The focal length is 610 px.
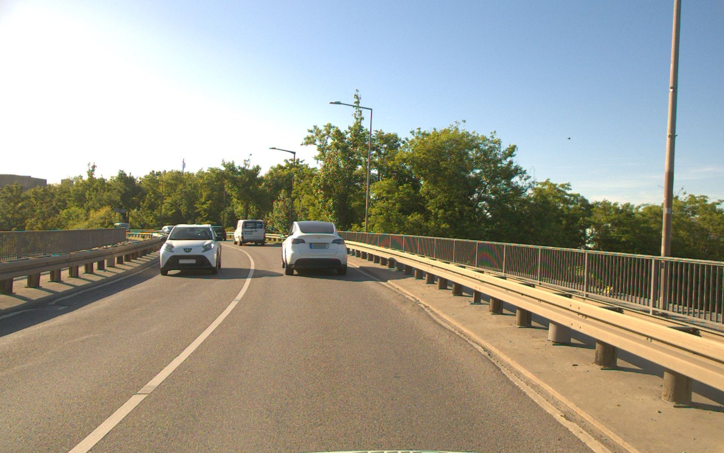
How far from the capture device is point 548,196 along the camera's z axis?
4640 centimetres

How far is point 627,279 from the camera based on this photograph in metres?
11.4

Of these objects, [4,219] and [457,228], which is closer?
[457,228]

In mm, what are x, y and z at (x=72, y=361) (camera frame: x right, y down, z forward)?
(-3296, 1467, 7025)

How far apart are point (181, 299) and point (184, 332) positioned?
427 centimetres

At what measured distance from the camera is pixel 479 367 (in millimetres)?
6686

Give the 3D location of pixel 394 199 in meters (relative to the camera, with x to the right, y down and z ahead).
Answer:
(2.11, -1.68, 39.34)

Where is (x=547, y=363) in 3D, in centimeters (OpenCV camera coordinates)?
(203, 143, 669)

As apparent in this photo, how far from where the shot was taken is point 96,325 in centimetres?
954

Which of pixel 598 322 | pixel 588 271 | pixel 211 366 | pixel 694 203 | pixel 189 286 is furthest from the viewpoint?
pixel 694 203

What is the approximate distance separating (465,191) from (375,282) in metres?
23.3

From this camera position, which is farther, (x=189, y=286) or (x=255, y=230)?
(x=255, y=230)

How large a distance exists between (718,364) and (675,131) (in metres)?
7.48

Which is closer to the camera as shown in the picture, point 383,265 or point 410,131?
point 383,265

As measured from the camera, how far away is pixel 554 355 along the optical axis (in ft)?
23.0

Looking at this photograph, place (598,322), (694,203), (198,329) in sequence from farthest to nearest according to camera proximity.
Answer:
(694,203) > (198,329) > (598,322)

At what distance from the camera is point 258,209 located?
214 ft

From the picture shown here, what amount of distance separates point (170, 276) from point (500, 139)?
1117 inches

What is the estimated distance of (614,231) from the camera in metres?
41.0

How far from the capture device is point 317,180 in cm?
4674

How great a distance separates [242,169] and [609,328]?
6220 centimetres

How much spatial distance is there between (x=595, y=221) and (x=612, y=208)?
1531 mm

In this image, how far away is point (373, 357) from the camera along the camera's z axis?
289 inches
